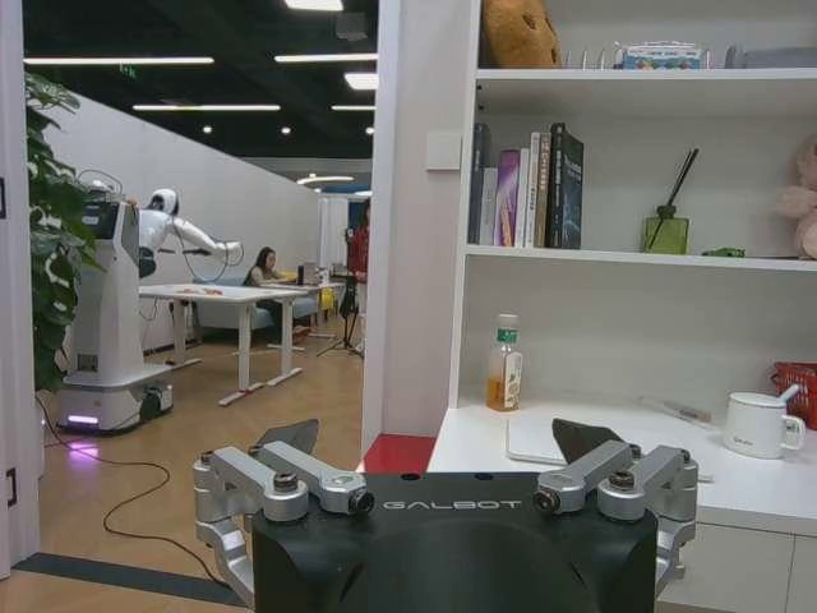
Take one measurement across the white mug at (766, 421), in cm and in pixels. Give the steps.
True span ≈ 10.7 cm
Opposite edges: (759, 457), (771, 396)
Span in the image = sqrt((771 - 759)^2 + (457 - 396)^2) = 62 px
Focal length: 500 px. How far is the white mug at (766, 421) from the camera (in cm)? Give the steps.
Distance from the camera = focal length * true span / span in the image = 500 * 10.7 / 62 = 86.3 cm
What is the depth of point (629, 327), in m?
1.211
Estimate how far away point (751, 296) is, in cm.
115.8
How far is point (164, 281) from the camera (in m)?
4.582
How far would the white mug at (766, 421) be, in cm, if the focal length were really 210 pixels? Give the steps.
Distance from the camera = focal length * true span / span in the image = 210 * 10.7 / 62 = 36.2 cm
